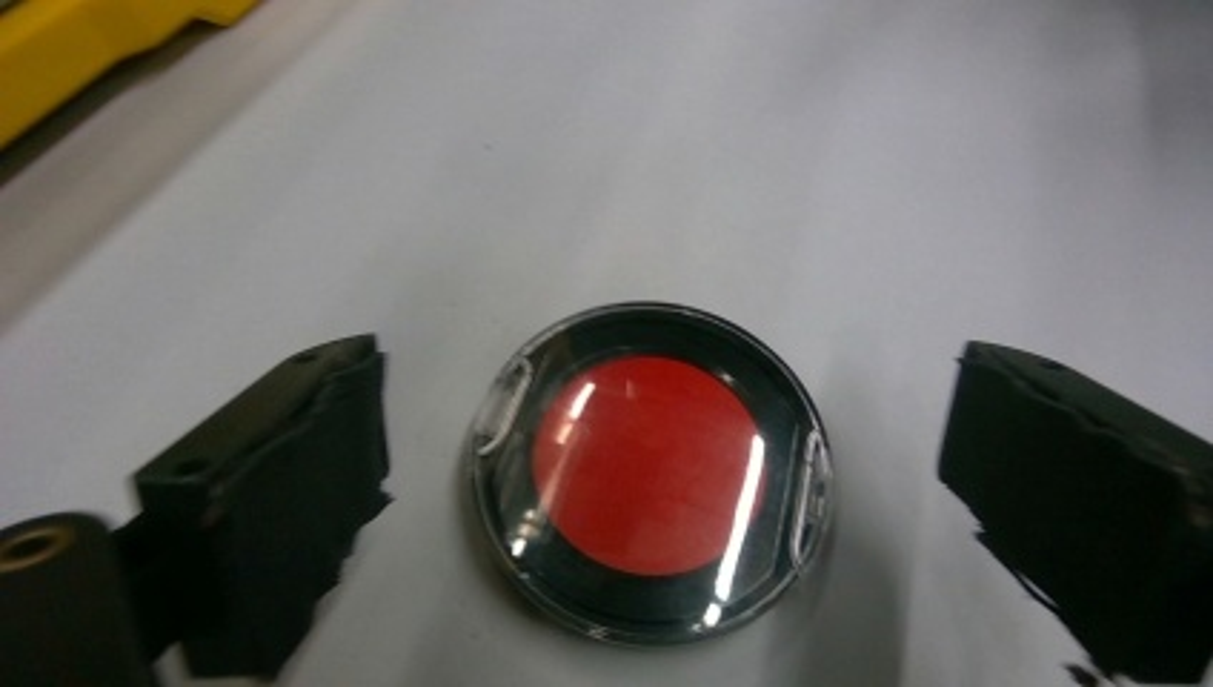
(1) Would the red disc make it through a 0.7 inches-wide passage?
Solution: No
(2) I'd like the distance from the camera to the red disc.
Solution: Around 4.1 inches
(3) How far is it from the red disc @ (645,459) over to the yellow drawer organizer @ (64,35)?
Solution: Around 6.6 inches
